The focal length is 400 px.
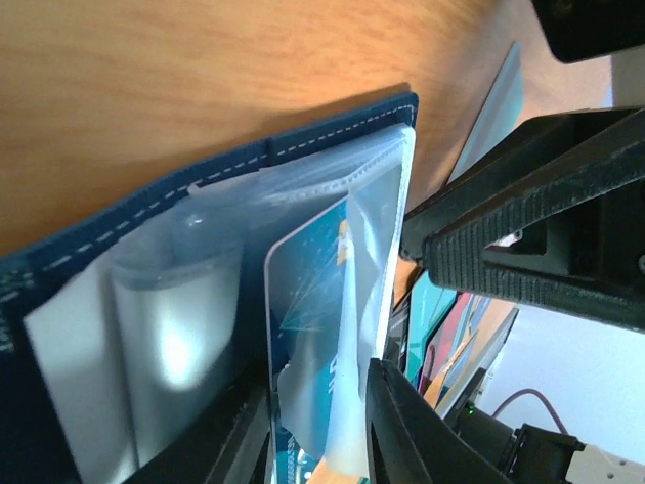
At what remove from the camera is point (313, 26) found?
75mm

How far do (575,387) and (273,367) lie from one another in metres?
0.807

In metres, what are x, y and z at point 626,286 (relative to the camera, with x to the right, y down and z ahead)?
(0.093, 0.013, 0.123)

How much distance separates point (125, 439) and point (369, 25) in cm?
9.4

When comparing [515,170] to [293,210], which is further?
[515,170]

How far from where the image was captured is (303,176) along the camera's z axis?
0.259 feet

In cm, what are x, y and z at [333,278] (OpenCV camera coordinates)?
(0.2, 0.9, 9.3)

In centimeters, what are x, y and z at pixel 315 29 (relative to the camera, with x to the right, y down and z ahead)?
(-0.1, -4.1, 7.6)

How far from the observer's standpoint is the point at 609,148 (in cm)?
10.7

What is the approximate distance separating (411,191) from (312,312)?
6.9 cm

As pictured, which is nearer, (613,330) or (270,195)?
(270,195)

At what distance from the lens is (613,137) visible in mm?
110

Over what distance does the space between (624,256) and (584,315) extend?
0.074ft

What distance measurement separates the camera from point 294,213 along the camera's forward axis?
0.078 meters

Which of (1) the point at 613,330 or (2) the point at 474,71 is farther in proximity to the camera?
(1) the point at 613,330

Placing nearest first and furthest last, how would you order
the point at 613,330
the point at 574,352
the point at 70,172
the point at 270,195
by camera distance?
the point at 70,172 → the point at 270,195 → the point at 613,330 → the point at 574,352

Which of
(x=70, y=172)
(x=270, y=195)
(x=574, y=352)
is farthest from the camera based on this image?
(x=574, y=352)

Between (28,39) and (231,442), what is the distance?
6.0 centimetres

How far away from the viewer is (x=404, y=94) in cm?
11.0

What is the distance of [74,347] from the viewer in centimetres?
5.4

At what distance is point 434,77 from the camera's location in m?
0.123

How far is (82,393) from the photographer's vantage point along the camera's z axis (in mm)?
57

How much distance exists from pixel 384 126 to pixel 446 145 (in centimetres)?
5.8
